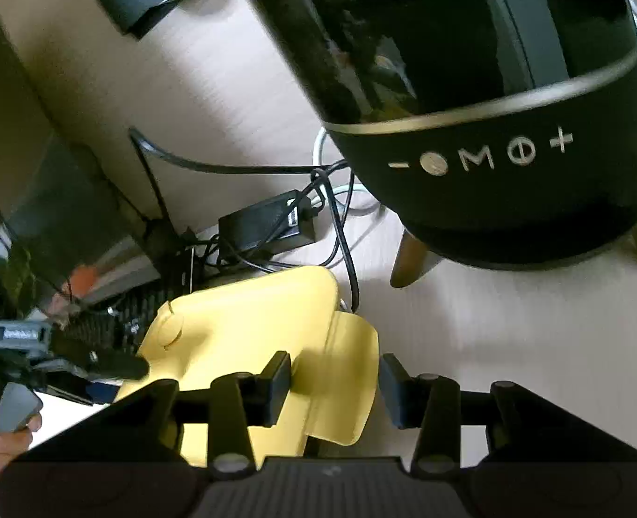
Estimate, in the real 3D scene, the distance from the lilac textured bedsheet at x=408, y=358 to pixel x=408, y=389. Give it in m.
Not found
For this image, determine the depth of pixel x=409, y=266. Give it in m.
0.258
Estimate how far from the lens pixel x=67, y=407 is. Give it in m.
0.466
From where this photo was taken, how far away is the yellow case at x=249, y=339? Give it in m.
0.190
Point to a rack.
No rack in view
